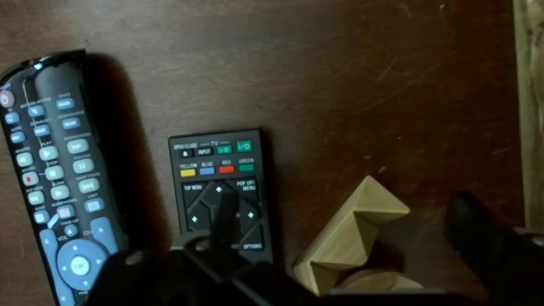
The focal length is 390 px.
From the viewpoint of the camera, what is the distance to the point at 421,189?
188mm

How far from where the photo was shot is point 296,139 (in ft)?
0.632

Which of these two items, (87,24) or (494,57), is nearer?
(494,57)

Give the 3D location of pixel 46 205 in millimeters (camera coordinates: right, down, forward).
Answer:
(-108, 25, 185)

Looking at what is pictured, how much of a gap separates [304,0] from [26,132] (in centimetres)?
14.5

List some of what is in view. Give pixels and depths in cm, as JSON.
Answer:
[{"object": "dark reddish-brown worktop", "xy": [354, 68], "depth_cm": 18.5}, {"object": "longer remote", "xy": [54, 173], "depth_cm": 17.9}, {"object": "small remote", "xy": [220, 184], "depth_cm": 17.9}]

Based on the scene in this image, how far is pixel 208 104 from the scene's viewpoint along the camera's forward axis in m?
0.196

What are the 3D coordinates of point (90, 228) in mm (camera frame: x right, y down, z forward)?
(-86, 36, 182)

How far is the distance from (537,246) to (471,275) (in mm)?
88

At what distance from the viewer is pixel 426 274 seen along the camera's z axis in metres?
0.193

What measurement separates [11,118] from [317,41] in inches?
5.82

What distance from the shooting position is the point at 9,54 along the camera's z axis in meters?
0.206

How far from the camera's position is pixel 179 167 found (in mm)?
182

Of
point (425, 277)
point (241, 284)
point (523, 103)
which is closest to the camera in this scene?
point (241, 284)

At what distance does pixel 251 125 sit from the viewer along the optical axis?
0.194 meters

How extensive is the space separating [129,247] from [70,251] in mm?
27

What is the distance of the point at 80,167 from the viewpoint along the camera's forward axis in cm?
17.8

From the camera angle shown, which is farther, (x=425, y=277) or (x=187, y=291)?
(x=425, y=277)
